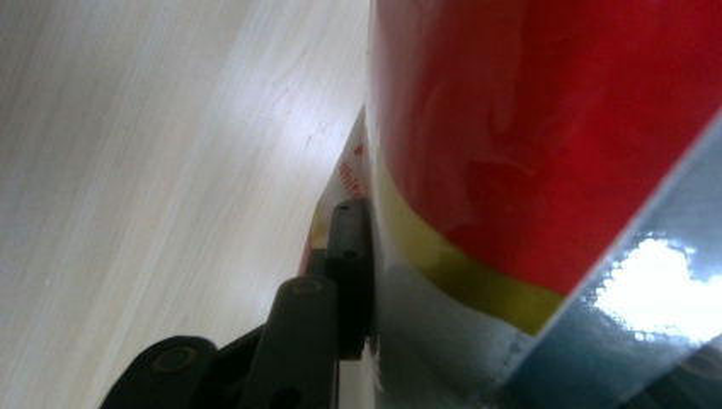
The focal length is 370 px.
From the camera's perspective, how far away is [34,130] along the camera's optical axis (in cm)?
14.4

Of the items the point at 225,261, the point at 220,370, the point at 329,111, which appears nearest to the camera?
the point at 220,370

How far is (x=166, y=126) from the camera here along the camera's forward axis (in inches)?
7.78

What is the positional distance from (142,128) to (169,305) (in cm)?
13.5

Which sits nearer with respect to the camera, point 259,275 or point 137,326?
point 137,326

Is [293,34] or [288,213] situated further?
[288,213]

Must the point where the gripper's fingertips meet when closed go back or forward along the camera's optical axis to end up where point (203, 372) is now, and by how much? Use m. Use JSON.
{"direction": "back", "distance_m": 0.056}

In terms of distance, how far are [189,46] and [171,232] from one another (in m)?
0.113

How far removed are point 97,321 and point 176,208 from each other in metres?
0.075

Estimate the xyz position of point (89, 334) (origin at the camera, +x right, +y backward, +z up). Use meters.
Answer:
(-0.153, -0.208, -0.074)

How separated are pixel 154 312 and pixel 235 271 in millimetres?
82

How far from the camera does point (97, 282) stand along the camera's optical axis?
7.81 inches

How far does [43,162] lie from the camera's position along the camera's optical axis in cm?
15.1

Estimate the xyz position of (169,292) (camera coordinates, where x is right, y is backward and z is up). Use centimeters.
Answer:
(-13.2, -25.4, -6.1)

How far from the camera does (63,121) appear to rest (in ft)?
0.498

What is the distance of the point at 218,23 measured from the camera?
201 millimetres

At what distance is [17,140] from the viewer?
140 mm

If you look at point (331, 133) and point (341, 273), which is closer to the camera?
point (341, 273)

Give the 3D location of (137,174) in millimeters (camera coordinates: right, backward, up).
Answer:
(-117, -193, 16)

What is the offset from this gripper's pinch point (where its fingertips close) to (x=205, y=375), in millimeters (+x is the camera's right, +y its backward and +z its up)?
(-32, 56, -20)

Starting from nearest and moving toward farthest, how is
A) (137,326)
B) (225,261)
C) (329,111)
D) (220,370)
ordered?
(220,370) < (137,326) < (225,261) < (329,111)

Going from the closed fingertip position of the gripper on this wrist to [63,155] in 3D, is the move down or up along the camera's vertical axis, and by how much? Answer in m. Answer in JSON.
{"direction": "up", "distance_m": 0.027}

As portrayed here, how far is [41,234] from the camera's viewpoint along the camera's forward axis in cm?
16.3

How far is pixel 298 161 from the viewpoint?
0.342 meters

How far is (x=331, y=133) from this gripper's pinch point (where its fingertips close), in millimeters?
280

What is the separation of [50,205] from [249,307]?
0.240 meters

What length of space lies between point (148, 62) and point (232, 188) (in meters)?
0.112
